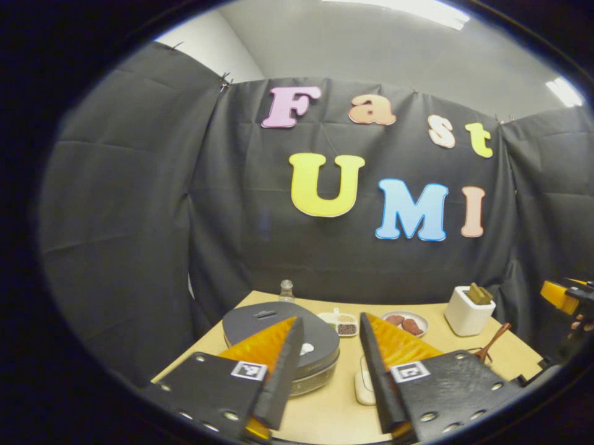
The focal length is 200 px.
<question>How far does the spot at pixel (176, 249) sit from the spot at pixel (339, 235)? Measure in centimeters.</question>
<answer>85.2 cm.</answer>
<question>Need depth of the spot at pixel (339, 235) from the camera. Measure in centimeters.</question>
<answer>94.0 cm.</answer>
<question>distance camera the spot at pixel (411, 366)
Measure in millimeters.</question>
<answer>51 mm.</answer>
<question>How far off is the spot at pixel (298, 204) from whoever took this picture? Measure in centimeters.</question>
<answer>96.4 cm.</answer>
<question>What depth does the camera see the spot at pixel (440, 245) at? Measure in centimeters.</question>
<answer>83.3 cm.</answer>
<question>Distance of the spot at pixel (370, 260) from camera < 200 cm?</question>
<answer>Yep.</answer>
